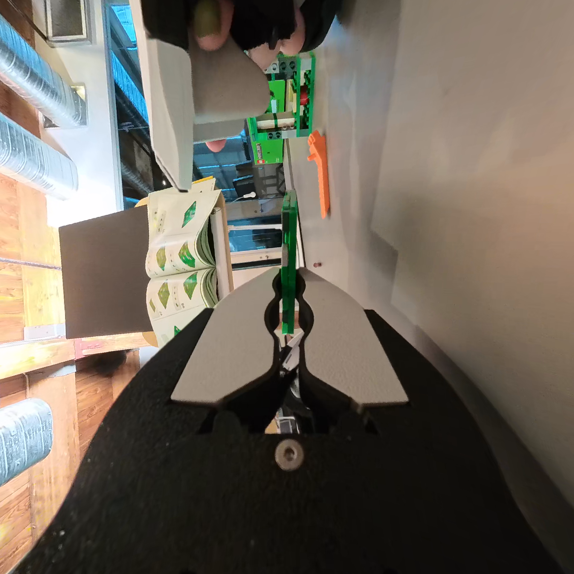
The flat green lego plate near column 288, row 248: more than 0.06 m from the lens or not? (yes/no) Yes.
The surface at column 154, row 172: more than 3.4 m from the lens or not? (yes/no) Yes.
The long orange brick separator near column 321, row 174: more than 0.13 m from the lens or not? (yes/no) Yes.
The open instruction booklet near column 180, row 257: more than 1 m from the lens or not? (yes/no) No.
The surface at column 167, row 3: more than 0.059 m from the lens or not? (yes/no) Yes.
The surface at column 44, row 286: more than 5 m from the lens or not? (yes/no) No.
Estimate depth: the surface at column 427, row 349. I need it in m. 0.095
